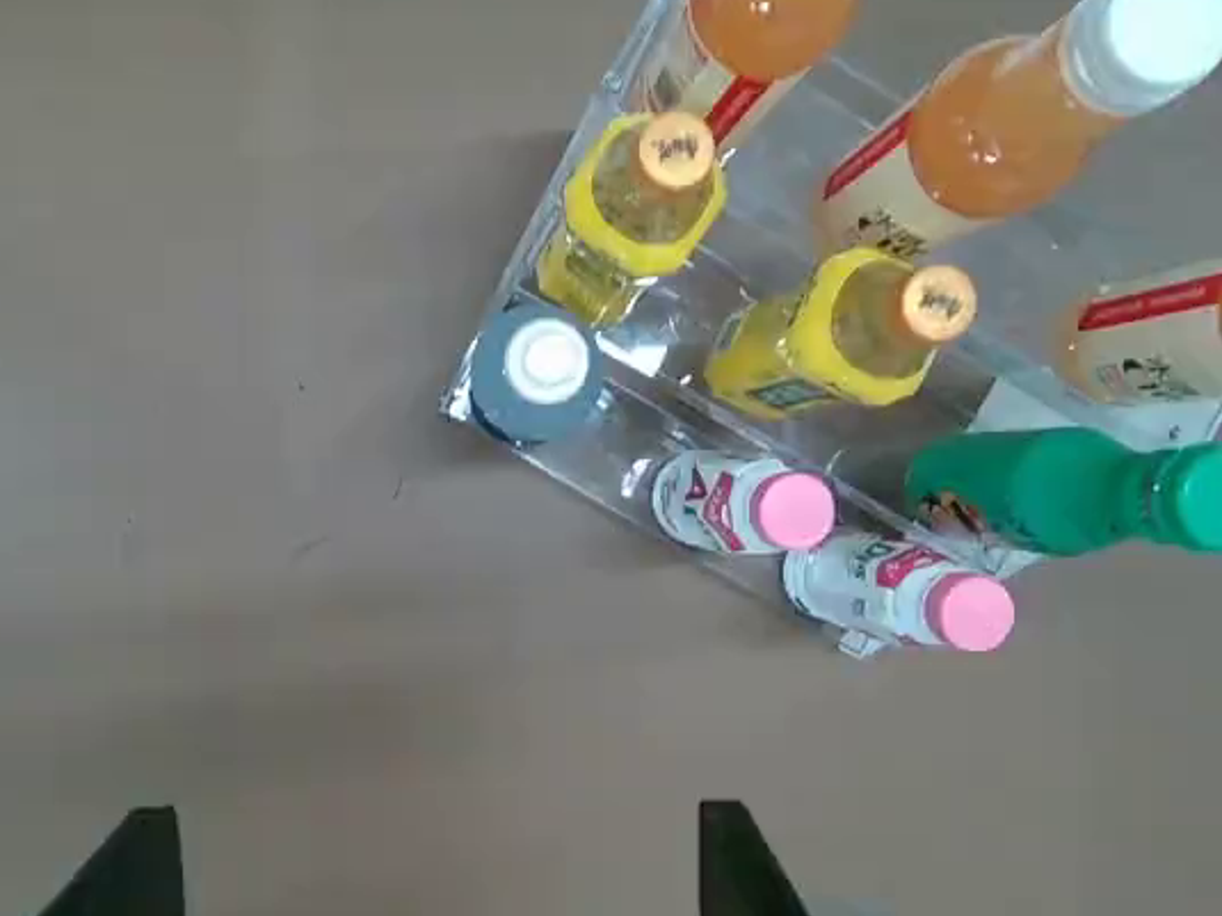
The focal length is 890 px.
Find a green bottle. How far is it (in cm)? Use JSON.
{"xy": [1042, 492], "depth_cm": 42.7}
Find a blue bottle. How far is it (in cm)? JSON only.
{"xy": [535, 368], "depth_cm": 41.0}
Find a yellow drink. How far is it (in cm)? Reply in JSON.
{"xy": [642, 211], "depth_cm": 34.7}
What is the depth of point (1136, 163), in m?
0.64
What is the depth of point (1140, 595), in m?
0.66
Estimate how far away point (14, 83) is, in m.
0.61
